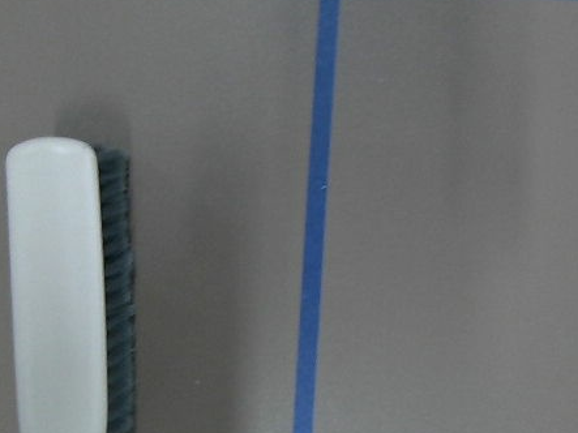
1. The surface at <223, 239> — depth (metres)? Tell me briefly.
0.307 m, roughly.
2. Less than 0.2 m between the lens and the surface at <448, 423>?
no
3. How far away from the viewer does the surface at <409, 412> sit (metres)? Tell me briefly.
Close to 0.301 m.
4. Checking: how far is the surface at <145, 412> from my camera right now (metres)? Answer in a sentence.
It's about 0.308 m away.
